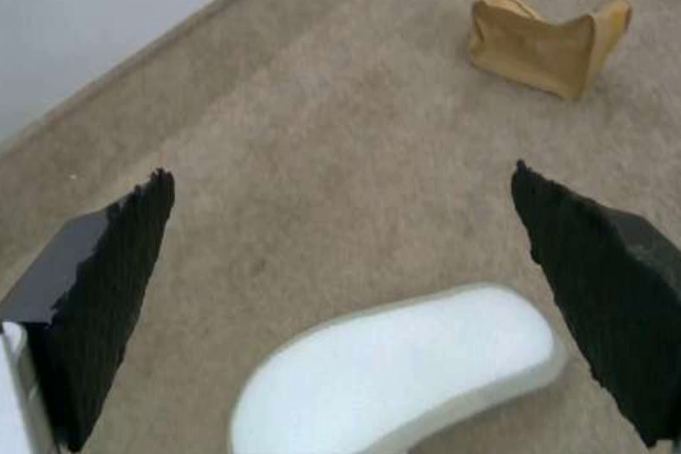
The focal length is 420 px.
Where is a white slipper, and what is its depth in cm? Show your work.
Pixel: (375, 380)
Opposite edges: (230, 422), (555, 336)
Span in pixels = sqrt((555 - 230)**2 + (422 - 336)**2) = 336 px
Real span ~ 25.8 cm
Distance from the camera = focal length * real span / span in pixels = 420 * 25.8 / 336 = 32.2 cm
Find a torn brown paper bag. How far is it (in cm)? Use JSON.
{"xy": [558, 59], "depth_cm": 46.4}
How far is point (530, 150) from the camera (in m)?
0.456
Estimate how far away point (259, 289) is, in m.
0.398
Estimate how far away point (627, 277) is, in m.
0.086
